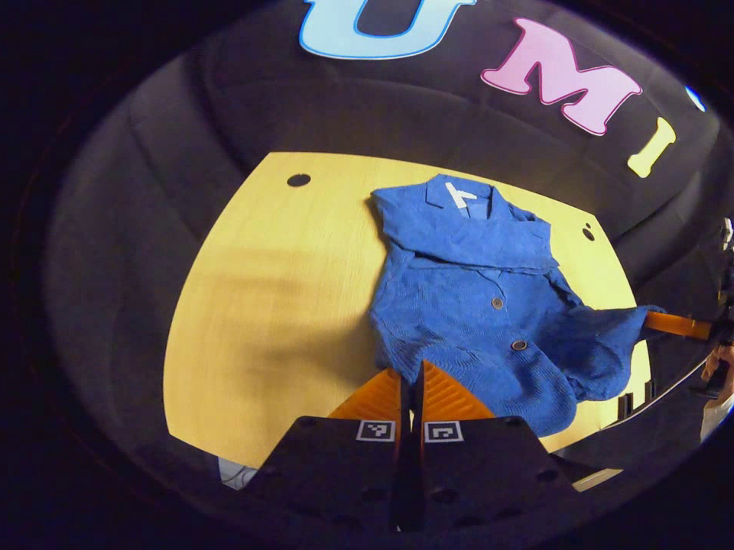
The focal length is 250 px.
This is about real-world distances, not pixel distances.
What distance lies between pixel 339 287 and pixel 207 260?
0.903 ft

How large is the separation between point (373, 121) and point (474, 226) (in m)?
0.365

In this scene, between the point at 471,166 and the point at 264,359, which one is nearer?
the point at 264,359

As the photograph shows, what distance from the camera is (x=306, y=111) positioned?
44.0cm

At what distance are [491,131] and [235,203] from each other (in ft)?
2.050

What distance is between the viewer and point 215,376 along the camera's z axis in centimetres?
28.5

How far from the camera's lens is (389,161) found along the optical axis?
0.577 m

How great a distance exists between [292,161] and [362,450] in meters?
0.677

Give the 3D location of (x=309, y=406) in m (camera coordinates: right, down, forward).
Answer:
(-0.085, 0.194, 0.275)

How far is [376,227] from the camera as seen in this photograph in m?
0.448

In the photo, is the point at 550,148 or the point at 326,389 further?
the point at 550,148

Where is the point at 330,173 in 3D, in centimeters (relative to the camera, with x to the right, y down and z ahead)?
(-9.7, -27.9, 54.5)

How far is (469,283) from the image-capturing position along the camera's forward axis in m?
0.377

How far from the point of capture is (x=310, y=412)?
10.65 inches

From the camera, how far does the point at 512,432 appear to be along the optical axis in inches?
2.23

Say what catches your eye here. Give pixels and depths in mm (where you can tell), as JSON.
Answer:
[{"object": "yellow desk", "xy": [266, 305], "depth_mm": 354}, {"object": "blue garment", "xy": [472, 305], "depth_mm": 355}, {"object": "buttons", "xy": [518, 345]}]

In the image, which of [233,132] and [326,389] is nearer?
[326,389]

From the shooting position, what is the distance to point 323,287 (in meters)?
0.375
